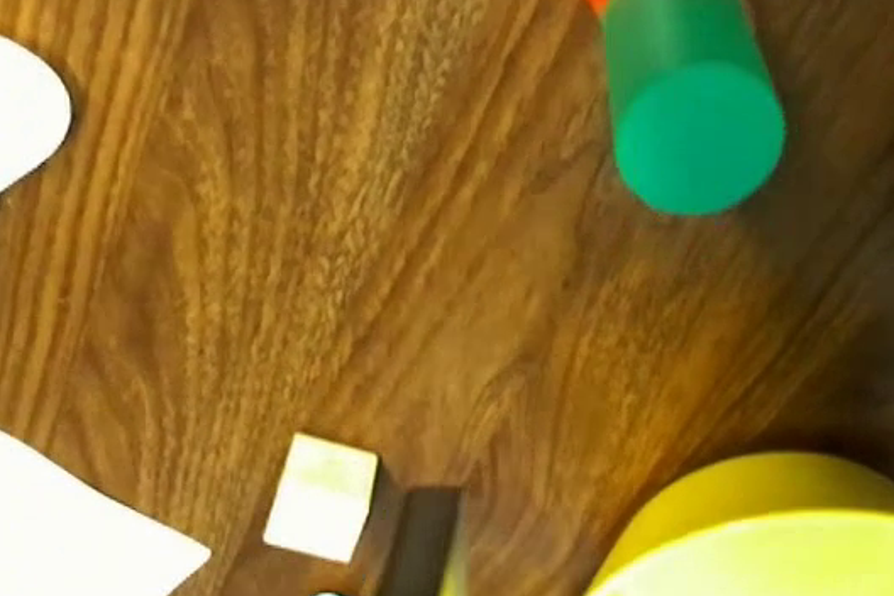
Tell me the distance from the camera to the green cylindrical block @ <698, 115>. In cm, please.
20.2
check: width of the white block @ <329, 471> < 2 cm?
no
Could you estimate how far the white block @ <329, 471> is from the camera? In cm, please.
43.3
